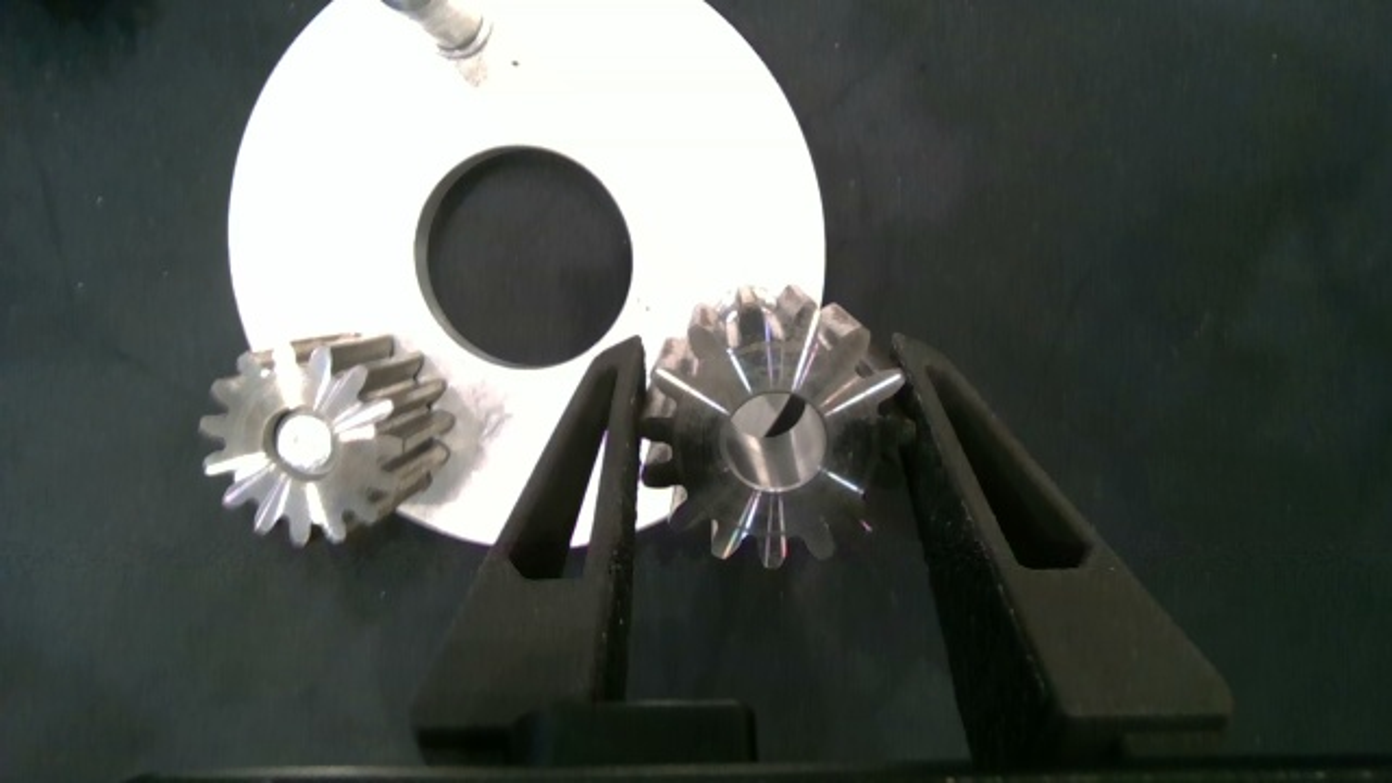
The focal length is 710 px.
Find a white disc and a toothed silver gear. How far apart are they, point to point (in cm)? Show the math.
White disc: at (625, 85), depth ≈ 15.6 cm
Toothed silver gear: at (327, 431), depth ≈ 13.8 cm
Difference in the image plane ≈ 9.5 cm
Depth difference = 15.6 - 13.8 = 1.8 cm
Distance = sqrt(difference in the image plane^2 + depth difference^2) = sqrt(9.5^2 + 1.8^2) = 9.7 cm
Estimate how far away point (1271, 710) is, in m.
0.18
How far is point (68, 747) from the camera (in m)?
0.19
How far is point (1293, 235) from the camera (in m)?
0.16
